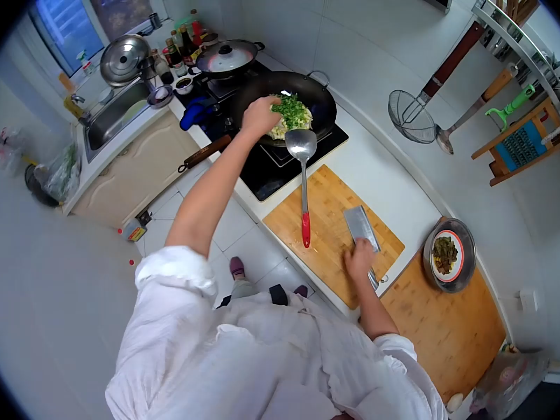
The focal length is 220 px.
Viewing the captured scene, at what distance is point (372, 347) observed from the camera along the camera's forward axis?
0.773ft

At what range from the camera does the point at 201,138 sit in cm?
77.2

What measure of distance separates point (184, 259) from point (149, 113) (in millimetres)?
949

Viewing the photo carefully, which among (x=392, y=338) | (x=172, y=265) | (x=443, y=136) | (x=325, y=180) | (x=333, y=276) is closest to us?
(x=172, y=265)

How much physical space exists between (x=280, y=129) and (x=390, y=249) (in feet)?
1.856

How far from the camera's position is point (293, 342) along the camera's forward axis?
0.208m

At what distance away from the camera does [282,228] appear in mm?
695

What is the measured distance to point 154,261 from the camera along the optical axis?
21.8 centimetres

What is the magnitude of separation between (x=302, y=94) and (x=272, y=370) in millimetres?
825

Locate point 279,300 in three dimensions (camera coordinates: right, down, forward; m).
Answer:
(-0.003, 0.186, 0.418)

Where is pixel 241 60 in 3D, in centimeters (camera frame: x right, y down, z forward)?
(-17.7, -66.6, 77.4)

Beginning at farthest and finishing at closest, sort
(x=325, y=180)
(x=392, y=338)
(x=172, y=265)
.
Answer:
(x=325, y=180)
(x=392, y=338)
(x=172, y=265)

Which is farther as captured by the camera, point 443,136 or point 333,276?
point 333,276

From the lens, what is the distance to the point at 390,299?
0.647 metres

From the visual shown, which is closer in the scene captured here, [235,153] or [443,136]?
[235,153]

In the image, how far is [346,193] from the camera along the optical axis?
725 mm

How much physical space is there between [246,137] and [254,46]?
68.7 cm

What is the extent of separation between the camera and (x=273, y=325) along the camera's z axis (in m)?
0.234

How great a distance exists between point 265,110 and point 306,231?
385mm

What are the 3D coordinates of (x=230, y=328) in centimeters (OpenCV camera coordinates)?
(-5.4, 12.5, 19.9)

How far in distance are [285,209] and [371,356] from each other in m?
0.547

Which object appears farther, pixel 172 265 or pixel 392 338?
pixel 392 338

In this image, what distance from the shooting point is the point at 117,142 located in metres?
0.814
